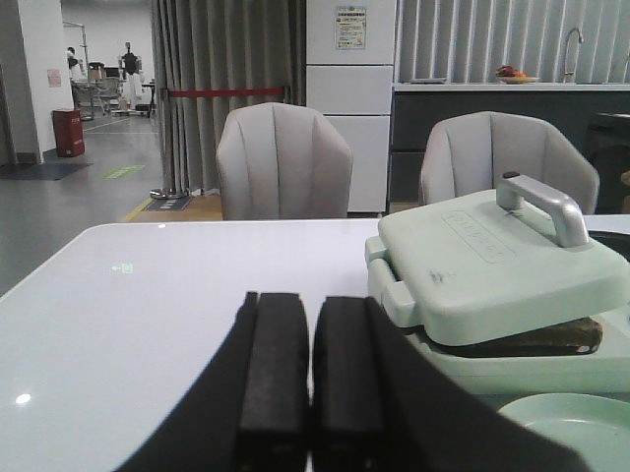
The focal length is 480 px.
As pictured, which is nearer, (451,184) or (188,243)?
(188,243)

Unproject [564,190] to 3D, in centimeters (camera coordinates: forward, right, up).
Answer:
(133.1, 68.0, 6.6)

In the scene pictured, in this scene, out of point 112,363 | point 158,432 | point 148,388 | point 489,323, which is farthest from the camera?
point 112,363

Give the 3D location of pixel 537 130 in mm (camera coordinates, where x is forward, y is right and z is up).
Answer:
(1389, 634, 240)

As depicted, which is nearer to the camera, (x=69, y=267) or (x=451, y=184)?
(x=69, y=267)

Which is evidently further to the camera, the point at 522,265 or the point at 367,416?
the point at 522,265

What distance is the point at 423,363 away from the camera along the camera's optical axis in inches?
3.31

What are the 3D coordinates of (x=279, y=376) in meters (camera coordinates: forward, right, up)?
(0.084, -0.006, -0.028)

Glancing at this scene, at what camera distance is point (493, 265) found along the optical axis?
411 millimetres

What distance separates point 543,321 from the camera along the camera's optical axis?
37.0 centimetres

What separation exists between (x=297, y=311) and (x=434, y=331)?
0.301m

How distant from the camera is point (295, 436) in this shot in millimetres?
73

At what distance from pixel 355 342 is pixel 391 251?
42.1 centimetres

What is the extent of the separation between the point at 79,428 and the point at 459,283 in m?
0.325

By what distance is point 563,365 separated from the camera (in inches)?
15.00

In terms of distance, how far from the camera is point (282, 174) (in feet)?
5.837

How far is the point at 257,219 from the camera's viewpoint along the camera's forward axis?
1.741 meters

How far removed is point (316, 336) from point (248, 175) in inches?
63.89

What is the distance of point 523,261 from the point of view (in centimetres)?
40.7

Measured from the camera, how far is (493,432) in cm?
6.6

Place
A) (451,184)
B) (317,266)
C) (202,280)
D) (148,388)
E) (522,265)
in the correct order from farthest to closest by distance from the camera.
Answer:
1. (451,184)
2. (317,266)
3. (202,280)
4. (148,388)
5. (522,265)

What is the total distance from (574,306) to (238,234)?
576 mm

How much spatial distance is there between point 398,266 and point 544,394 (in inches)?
6.46
